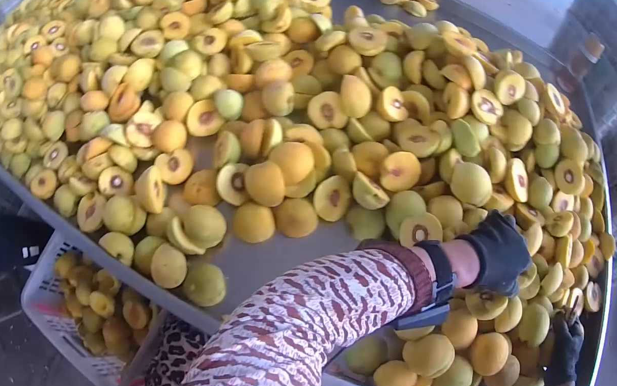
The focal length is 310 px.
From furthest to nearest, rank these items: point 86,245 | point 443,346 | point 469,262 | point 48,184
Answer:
point 48,184
point 86,245
point 443,346
point 469,262

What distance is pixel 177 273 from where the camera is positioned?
39.9 centimetres

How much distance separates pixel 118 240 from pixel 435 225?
0.45 m

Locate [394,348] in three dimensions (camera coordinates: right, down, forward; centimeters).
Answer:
(13.1, 22.3, 40.4)

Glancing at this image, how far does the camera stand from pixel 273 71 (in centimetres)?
52.4

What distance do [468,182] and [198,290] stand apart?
16.64 inches

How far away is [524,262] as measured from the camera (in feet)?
1.07

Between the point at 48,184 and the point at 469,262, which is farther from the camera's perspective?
the point at 48,184

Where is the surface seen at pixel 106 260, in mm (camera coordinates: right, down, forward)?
(-295, 97, 383)

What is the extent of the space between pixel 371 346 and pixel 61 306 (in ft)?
2.53

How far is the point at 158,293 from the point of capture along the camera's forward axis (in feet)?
1.23

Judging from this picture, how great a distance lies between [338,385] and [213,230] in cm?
27.4

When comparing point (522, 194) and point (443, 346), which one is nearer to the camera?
point (443, 346)

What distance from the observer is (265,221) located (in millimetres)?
457

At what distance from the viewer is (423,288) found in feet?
0.90

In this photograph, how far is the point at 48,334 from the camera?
0.44 metres

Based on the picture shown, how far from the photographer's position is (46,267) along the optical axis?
1.674ft

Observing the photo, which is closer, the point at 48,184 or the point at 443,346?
the point at 443,346

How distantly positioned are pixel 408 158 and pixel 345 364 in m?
0.31

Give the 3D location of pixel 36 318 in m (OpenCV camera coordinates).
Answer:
(-0.590, 0.271, 0.447)

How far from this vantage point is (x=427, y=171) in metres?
0.48

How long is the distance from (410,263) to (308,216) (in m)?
0.21

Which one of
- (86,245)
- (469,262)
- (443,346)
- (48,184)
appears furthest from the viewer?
(48,184)
